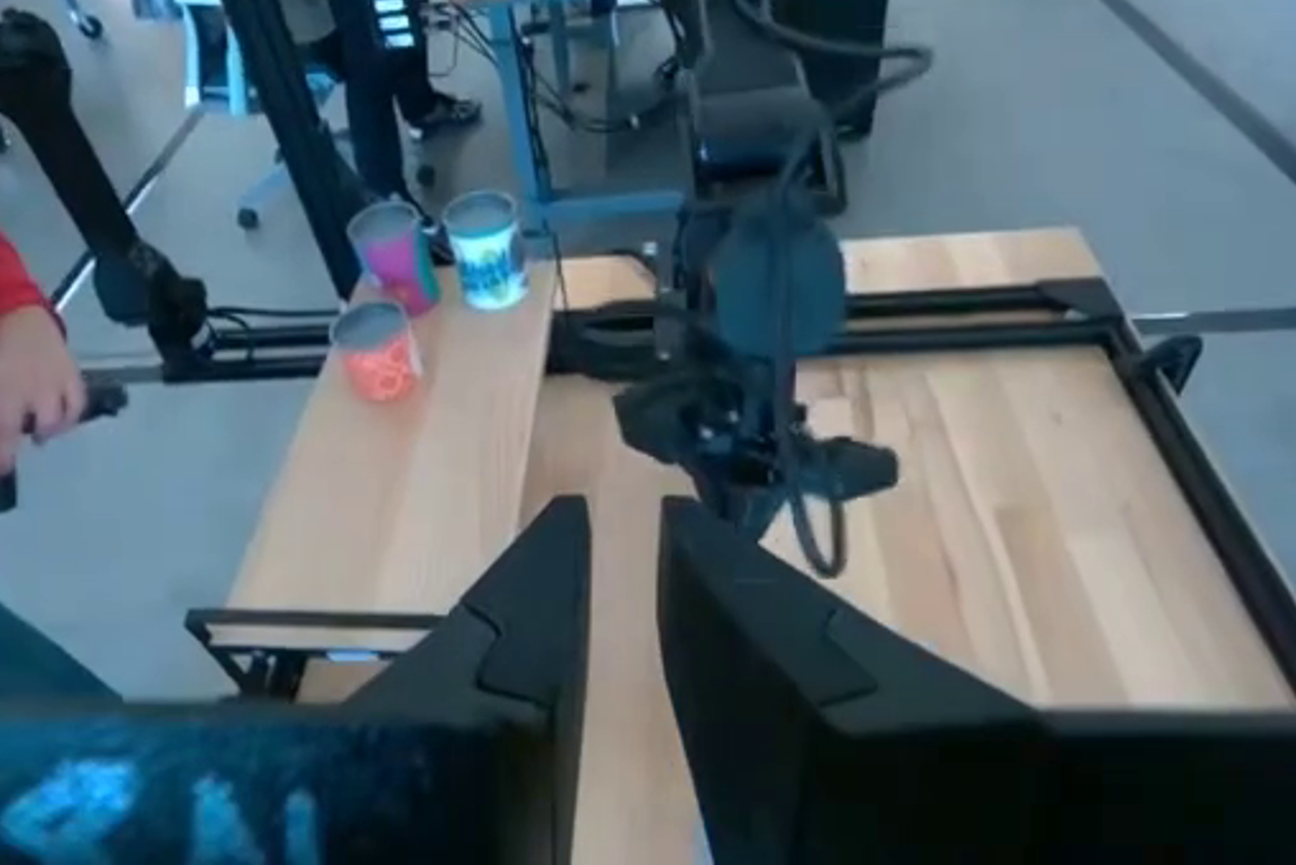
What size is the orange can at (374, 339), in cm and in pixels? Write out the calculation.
Real size ≈ 8.2 cm
Endpoints: (360, 305), (399, 397)
Size in the image = √((399 - 360)² + (397 - 305)²) = 100 px
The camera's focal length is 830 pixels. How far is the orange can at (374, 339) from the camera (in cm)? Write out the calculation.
Depth = focal length · real size / size in the image = 830 · 8.2 / 100 = 68.1 cm
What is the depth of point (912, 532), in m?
0.688
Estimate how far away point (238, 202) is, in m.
3.127
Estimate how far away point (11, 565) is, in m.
1.979
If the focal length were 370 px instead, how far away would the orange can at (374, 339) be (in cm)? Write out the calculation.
Depth = focal length · real size / size in the image = 370 · 8.2 / 100 = 30.3 cm
